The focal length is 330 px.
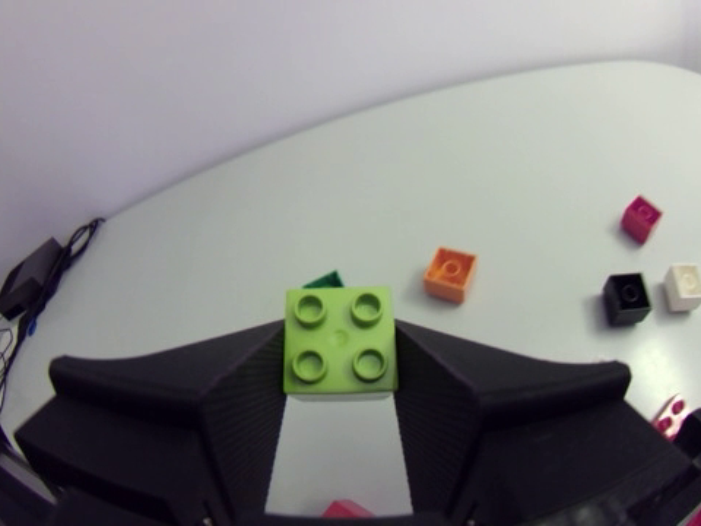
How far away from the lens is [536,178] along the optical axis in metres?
0.29

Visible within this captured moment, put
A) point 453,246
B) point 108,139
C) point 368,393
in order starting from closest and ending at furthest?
point 368,393 → point 453,246 → point 108,139

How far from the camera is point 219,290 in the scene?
12.54 inches

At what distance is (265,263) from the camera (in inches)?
12.73

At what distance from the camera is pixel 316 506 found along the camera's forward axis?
0.562ft

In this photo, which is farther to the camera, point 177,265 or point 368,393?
point 177,265

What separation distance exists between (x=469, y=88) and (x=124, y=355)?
0.59 meters

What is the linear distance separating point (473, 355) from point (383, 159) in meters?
0.34

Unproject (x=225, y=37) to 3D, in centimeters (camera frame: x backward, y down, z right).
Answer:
(-36.8, -31.9, -17.7)

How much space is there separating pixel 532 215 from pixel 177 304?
1.202 ft

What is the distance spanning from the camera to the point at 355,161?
39.2 centimetres

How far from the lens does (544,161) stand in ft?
0.99

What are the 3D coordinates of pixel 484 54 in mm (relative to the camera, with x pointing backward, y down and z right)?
(-437, -337, 226)

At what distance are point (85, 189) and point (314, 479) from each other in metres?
0.65

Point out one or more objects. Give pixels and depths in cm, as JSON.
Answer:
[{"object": "table", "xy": [514, 161], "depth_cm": 31.4}]

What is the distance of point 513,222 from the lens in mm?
268

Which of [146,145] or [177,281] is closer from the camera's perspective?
[177,281]

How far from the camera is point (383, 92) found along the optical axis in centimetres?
47.7
